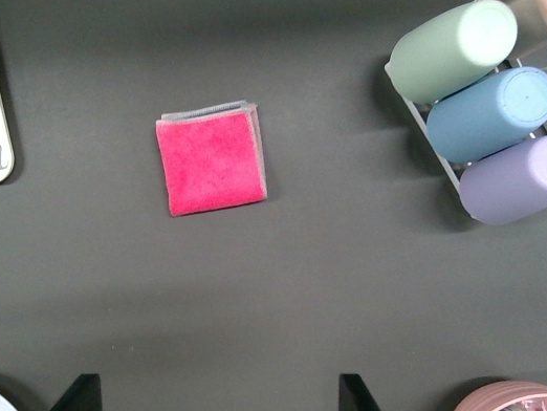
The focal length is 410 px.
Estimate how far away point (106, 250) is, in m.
0.527
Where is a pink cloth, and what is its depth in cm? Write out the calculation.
Pixel: (211, 146)
Edges: (204, 110), (221, 208)
Span in pixels = sqrt((221 - 204)**2 + (208 - 110)**2) = 99 px
True span ~ 12.0 cm
Depth = focal length * true span / span in pixels = 410 * 12.0 / 99 = 49.7 cm
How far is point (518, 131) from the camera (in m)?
0.354
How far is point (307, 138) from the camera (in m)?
0.500
